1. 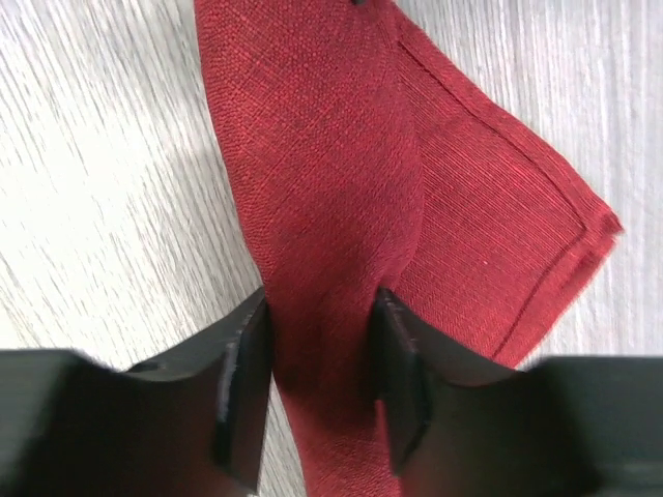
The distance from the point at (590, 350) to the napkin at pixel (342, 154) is 165 millimeters.
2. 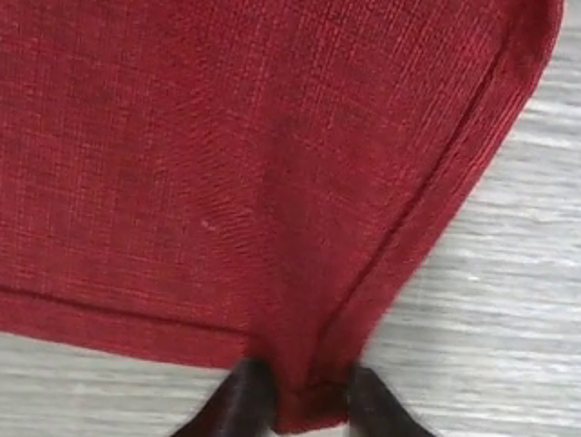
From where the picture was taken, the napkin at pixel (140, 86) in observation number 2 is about 130 millimeters away.
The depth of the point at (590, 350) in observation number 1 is 195 millimeters.
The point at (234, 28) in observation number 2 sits 126 millimeters from the camera.
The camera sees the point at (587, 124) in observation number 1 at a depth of 160 millimeters.
